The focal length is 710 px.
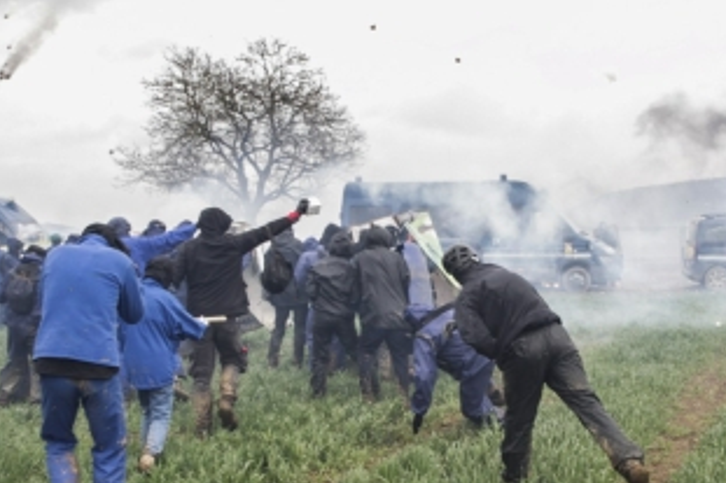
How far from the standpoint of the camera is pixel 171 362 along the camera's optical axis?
19.6 ft

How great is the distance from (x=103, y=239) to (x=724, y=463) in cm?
438

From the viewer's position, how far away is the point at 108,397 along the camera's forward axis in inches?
162

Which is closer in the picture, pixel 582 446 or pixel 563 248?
pixel 582 446

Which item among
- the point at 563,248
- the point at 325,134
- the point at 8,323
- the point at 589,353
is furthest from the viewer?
the point at 325,134

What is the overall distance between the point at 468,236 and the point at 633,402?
505 inches

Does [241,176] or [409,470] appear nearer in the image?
[409,470]

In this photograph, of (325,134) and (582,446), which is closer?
(582,446)

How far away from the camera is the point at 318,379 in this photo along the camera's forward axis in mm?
7870

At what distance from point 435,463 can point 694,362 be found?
5.80 m

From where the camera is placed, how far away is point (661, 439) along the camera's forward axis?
19.2 ft

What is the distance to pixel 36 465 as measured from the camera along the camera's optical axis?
226 inches

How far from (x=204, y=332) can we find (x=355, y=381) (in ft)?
9.69

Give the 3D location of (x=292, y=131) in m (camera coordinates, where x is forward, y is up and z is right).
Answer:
(21.99, 3.13, -1.94)

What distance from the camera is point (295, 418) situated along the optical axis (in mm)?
6802

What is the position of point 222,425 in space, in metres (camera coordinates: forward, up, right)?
(6.66, -1.71, -1.27)

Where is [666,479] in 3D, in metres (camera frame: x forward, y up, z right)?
(4.83, -1.74, 2.22)

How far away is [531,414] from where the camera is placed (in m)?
4.42

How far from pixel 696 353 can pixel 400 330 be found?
16.6 ft

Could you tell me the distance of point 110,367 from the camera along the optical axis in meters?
4.12

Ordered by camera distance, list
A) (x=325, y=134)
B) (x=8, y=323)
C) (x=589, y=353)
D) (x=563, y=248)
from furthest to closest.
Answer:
(x=325, y=134), (x=563, y=248), (x=589, y=353), (x=8, y=323)

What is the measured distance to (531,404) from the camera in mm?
4420

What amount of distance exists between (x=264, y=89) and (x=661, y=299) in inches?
482
